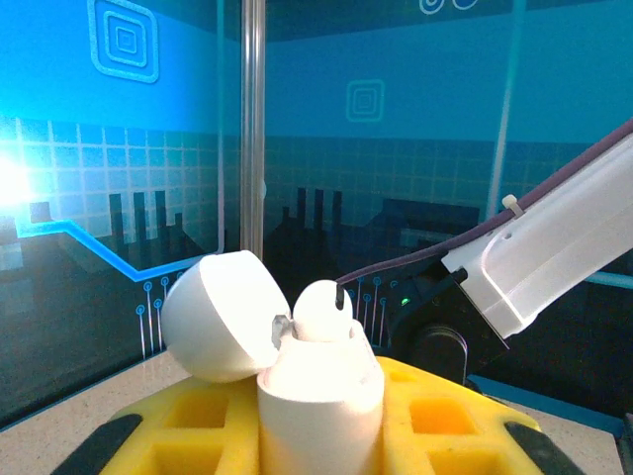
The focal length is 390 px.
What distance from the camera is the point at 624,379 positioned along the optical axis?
0.575 m

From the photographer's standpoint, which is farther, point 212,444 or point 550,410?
point 550,410

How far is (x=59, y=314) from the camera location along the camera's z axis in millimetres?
568

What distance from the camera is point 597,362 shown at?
589mm

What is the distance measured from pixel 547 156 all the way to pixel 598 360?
32.4cm

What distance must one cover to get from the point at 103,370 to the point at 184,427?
0.690m

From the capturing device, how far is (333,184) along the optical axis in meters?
0.779

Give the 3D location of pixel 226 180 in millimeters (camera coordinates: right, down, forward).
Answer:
(-191, -121, 825)

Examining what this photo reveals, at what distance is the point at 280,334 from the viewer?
0.232ft

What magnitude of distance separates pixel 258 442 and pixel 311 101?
2.544 ft

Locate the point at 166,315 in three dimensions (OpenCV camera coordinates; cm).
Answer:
(-2.5, 1.3, 6.5)

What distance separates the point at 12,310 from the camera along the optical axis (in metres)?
0.515

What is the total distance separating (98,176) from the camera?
1.937 feet

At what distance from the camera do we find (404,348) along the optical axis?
24.5 cm

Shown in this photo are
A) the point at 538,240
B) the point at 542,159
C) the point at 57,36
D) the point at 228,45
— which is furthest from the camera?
the point at 228,45

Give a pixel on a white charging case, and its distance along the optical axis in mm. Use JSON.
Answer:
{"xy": [321, 411], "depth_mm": 55}

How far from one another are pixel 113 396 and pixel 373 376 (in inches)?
25.39

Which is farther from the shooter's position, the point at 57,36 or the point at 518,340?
the point at 518,340
